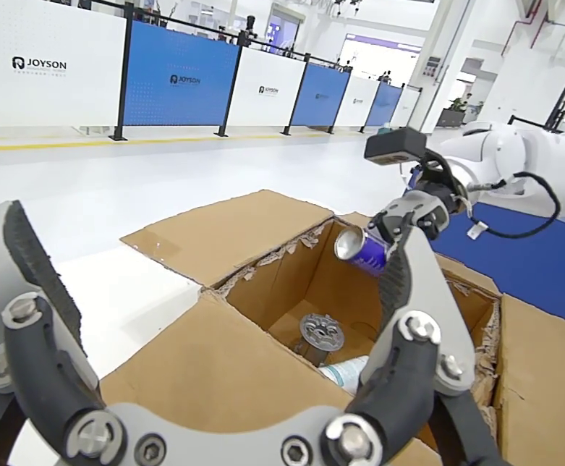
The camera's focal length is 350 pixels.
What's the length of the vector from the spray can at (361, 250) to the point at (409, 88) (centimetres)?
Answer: It's about 841.9 centimetres.
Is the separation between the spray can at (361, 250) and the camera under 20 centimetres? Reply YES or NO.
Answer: NO.
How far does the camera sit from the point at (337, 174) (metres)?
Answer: Approximately 4.188 metres.
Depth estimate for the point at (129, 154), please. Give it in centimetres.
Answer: Roughly 281.6 centimetres from the viewpoint.
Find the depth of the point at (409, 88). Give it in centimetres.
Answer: Around 783.4 centimetres.
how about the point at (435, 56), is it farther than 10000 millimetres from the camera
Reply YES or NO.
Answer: NO.
